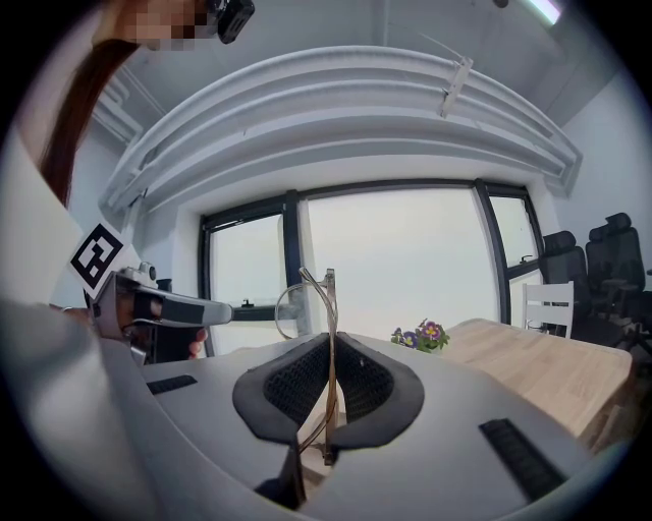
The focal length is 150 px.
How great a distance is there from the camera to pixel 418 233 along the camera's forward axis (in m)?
1.089

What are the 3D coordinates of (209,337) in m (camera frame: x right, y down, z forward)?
(-1.082, 0.693, 1.062)

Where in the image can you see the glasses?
[309,302]

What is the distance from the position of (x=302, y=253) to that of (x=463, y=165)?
4.685 feet

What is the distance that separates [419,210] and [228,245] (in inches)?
63.74

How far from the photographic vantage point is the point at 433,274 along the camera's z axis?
1.038 m

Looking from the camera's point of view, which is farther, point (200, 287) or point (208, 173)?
point (200, 287)

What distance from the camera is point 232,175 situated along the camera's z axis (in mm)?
910

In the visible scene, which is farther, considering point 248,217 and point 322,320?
point 248,217

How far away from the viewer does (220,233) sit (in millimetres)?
1201

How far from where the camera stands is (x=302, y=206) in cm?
115.9

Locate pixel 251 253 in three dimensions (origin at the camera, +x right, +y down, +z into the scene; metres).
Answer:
(-0.648, -0.043, 1.153)

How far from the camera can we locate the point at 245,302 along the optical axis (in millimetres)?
1113

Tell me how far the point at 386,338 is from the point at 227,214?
1.655m

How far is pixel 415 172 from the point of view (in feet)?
3.313

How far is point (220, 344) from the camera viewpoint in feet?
3.540

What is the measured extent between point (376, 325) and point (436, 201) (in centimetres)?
111.2
